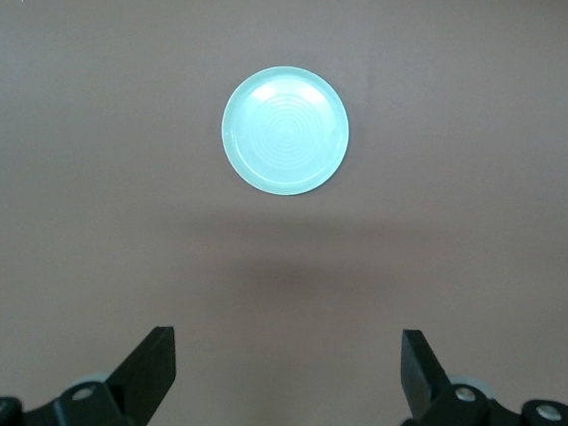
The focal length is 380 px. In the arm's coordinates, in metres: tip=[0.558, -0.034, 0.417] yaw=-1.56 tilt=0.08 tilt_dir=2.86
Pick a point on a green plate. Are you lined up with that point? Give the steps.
Green plate: pixel (285, 130)
Where the gripper would land: (313, 188)
Offset right in the picture ≈ -0.040 m
Offset up in the picture ≈ 0.087 m
Picture right, in the arm's axes = (cos(yaw), sin(yaw)) = (cos(-1.56), sin(-1.56)) = (0.011, -1.000)
Picture up, in the arm's axes = (-sin(yaw), cos(yaw)) = (1.000, 0.011)
Move = offset right × picture right + offset up × picture up = -0.040 × (0.011, -1.000) + 0.087 × (1.000, 0.011) = (0.087, 0.041) m
Goal = tip + move = (0.558, -0.034) + (0.087, 0.041) = (0.645, 0.007) m
Distance to move = √(0.087² + 0.041²) = 0.096 m
Lined up (within 0.02 m)? 0.096 ≥ 0.02, so no
